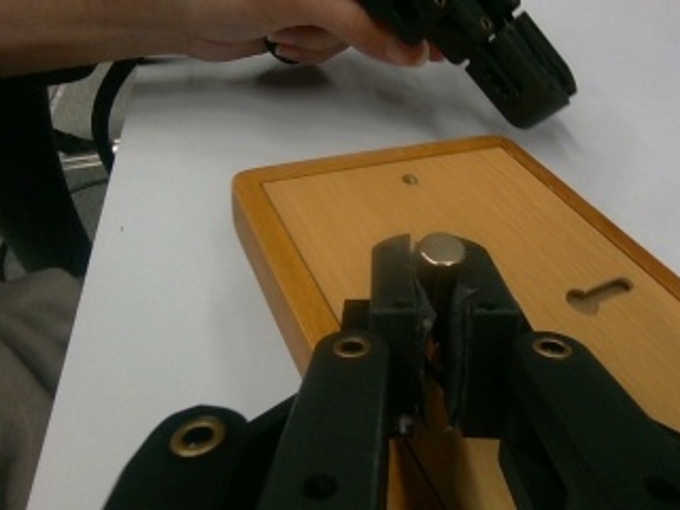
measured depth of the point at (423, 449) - 8.5 cm
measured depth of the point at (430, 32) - 18.1 cm
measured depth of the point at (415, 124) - 23.4 cm
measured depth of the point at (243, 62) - 28.5 cm
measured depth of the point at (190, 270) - 18.8 cm
